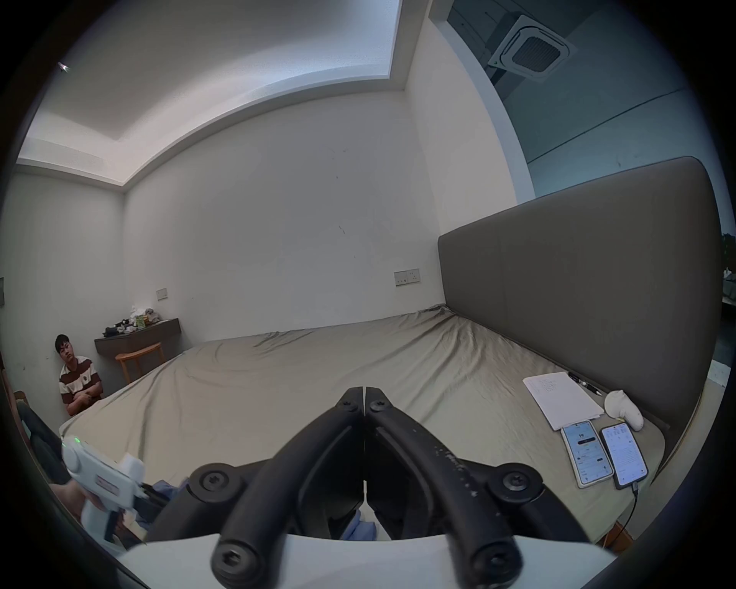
Comparing point column 349, row 340 with point column 293, row 215, the object at greater depth is point column 293, row 215.
The camera sees point column 343, row 226 at a depth of 1.45m.
The estimated depth of point column 233, row 431 from the camera is 0.45m.
The camera depth at point column 190, row 221 is 1.39m.
The depth of point column 328, row 275 is 1.49m.
Point column 435, row 348 sits 0.85m from the camera.
Point column 190, row 221 and point column 328, row 275 sit about 1.35m from each other.
distance from point column 435, row 348 to point column 343, row 226 is roughly 1.02m
